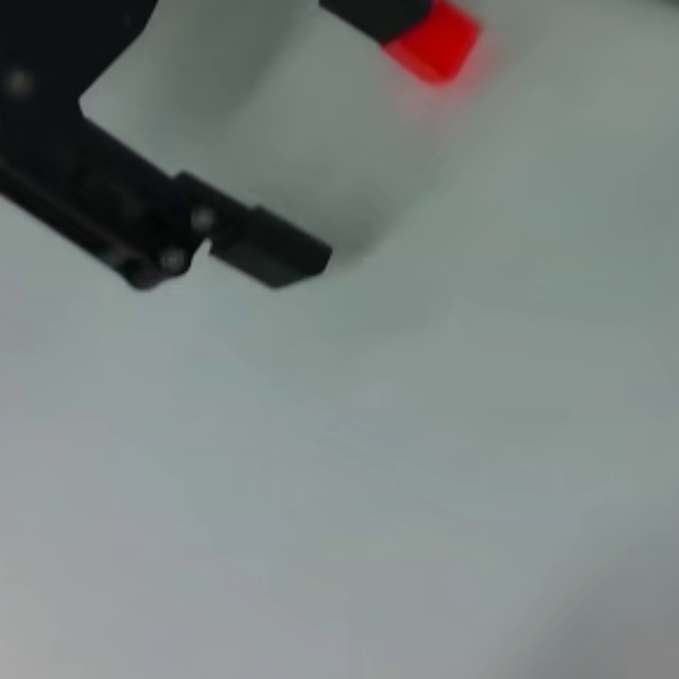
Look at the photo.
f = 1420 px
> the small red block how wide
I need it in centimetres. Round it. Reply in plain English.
The width of the small red block is 2 centimeters.
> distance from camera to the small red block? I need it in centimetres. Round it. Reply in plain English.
The range from the camera to the small red block is 31 centimeters.
